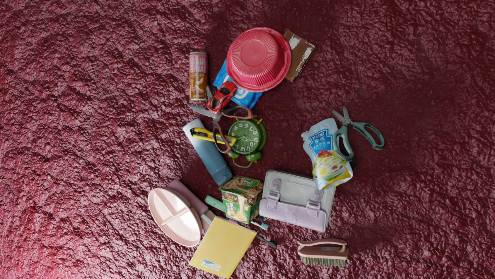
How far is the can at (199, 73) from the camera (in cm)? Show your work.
Edges: (198, 51), (198, 100)
Real size across the line of sight ≈ 15.3 cm
Size in the image = 100 - 51 = 49 px
Focal length ≈ 350 px
Distance = focal length * real size / size in the image = 350 * 15.3 / 49 = 109.3 cm
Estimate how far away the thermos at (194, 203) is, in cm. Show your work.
Edges: (173, 180), (210, 225)
Real size across the line of sight ≈ 18.7 cm
Size in the image = sqrt((210 - 173)^2 + (225 - 180)^2) = 58 px
Distance = focal length * real size / size in the image = 350 * 18.7 / 58 = 112.8 cm
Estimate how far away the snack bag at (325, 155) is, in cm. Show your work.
Edges: (315, 124), (337, 185)
Real size across the line of sight ≈ 18.0 cm
Size in the image = sqrt((337 - 315)^2 + (185 - 124)^2) = 65 px
Distance = focal length * real size / size in the image = 350 * 18.0 / 65 = 96.9 cm
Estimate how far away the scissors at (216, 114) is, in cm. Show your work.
Edges: (197, 106), (226, 153)
Real size across the line of sight ≈ 16.6 cm
Size in the image = sqrt((226 - 197)^2 + (153 - 106)^2) = 55 px
Distance = focal length * real size / size in the image = 350 * 16.6 / 55 = 105.6 cm
